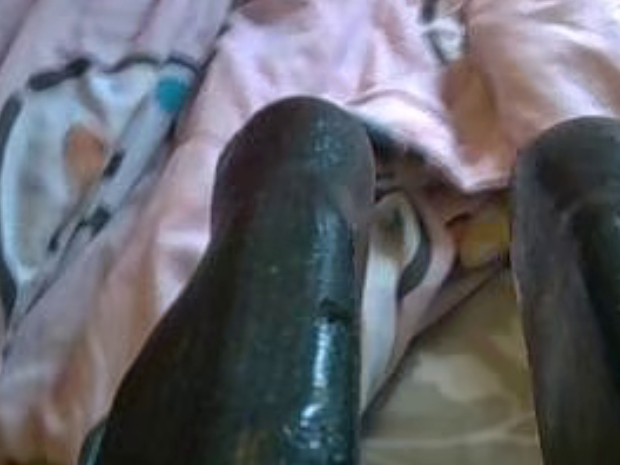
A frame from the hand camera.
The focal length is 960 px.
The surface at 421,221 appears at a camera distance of 461 mm.
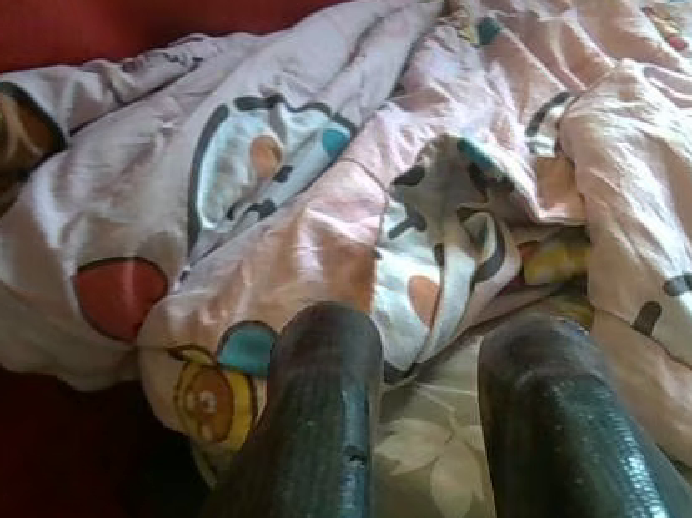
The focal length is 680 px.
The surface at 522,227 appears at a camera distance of 437 mm.
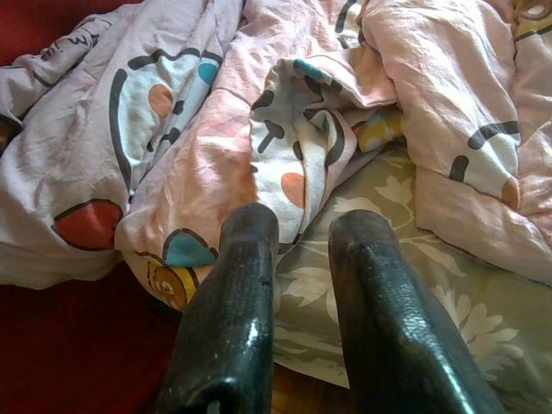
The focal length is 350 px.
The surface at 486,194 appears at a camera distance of 261 mm.
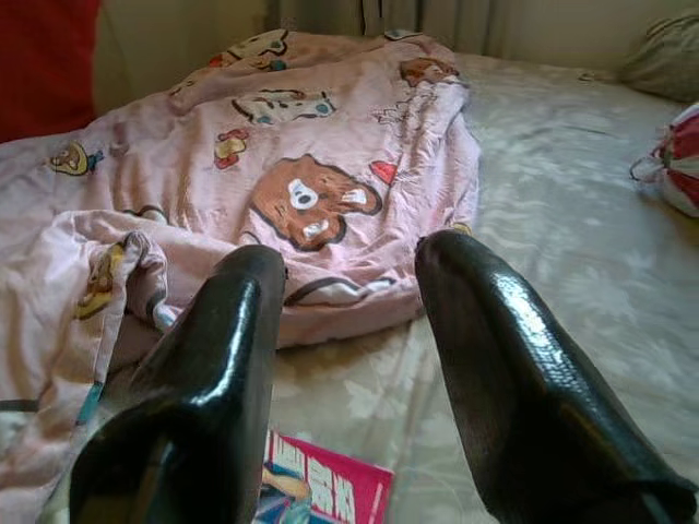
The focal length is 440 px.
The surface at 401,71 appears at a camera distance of 997 mm.
